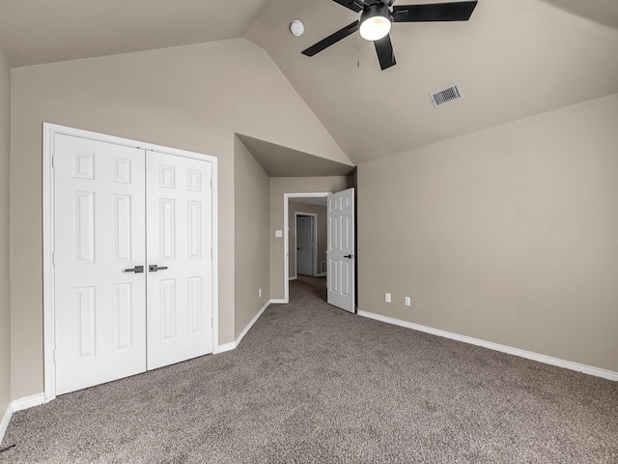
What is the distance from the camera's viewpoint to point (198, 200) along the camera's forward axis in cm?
256

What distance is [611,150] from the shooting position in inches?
82.9

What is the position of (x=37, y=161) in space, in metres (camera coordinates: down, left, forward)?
(-0.51, 1.99, 1.83)

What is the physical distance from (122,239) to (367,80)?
2.84 m

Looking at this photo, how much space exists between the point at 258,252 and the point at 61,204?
234 centimetres

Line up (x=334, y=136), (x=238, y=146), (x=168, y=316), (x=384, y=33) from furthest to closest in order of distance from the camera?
(x=334, y=136)
(x=238, y=146)
(x=168, y=316)
(x=384, y=33)

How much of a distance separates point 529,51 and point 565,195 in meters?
1.29

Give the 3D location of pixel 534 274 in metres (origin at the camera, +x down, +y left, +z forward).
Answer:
(0.41, -2.23, 2.47)

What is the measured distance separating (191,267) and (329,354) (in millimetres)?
1683

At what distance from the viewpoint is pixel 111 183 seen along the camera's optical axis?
6.92ft

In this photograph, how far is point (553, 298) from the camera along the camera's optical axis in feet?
7.80

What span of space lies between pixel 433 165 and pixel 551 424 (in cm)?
259

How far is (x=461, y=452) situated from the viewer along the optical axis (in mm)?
1407

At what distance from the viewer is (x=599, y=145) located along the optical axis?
7.09 ft

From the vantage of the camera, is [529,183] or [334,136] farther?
[334,136]

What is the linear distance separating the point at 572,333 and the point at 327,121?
3.45 metres

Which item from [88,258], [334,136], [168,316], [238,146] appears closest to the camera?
[88,258]

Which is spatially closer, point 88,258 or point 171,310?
point 88,258

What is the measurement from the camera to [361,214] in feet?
13.0

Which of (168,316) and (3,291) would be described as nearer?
(3,291)

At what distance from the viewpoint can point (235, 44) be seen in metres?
2.61

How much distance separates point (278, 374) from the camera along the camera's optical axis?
2234mm

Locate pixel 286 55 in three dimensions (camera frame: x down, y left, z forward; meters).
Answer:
(-1.93, 0.25, 2.75)
